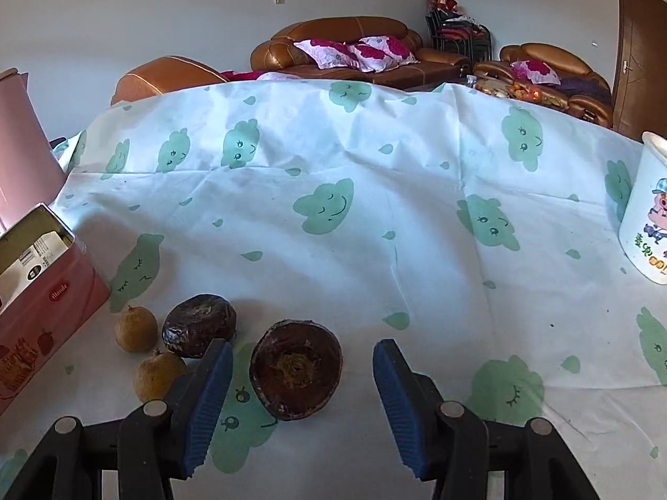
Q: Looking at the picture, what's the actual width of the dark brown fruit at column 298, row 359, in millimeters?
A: 37
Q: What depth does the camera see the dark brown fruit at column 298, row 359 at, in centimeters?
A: 12.3
